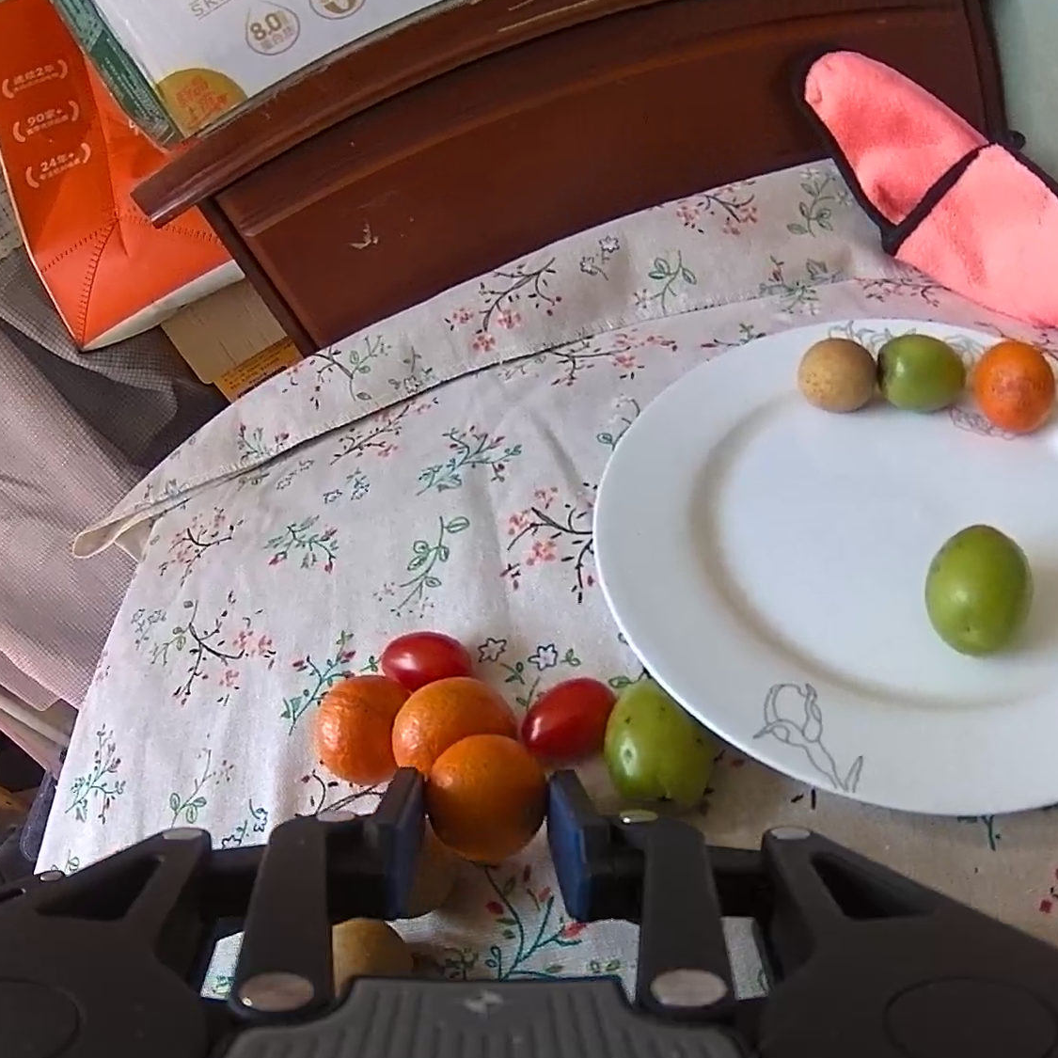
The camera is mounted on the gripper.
<question>Find the depth of the green fruit at 655,747. [cm]</question>
<answer>about 16 centimetres</answer>
<question>How wide is the green fruit at 655,747, so I know how far to open the claw in cm?</question>
<answer>about 3 centimetres</answer>
<question>In this image, is the small orange at 485,793 narrower than 4 centimetres? Write 1 for yes and 0 for no.</question>
<answer>1</answer>
<question>Farther one, the small orange at 485,793 or the white plate at 679,516?</question>
<answer>the white plate</answer>
<question>What is the depth value of the pink cloth at 989,215 in cm?</question>
<answer>about 22 centimetres</answer>
